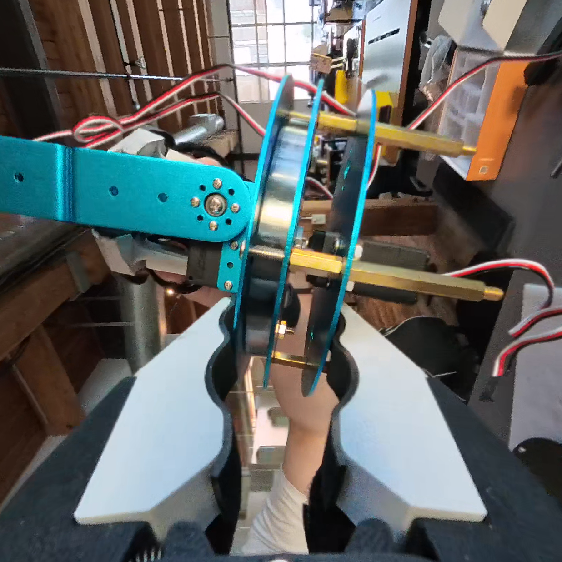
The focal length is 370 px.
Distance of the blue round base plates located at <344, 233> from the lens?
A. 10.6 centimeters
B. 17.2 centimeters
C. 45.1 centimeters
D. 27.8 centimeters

A.

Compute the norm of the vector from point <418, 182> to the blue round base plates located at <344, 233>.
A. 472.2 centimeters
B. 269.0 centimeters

B.

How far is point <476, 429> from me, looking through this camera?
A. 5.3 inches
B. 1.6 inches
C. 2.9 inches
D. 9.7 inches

C.

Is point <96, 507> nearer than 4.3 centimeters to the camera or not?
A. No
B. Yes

A.

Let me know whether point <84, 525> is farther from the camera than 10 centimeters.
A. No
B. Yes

A.

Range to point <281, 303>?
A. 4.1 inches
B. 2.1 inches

A.

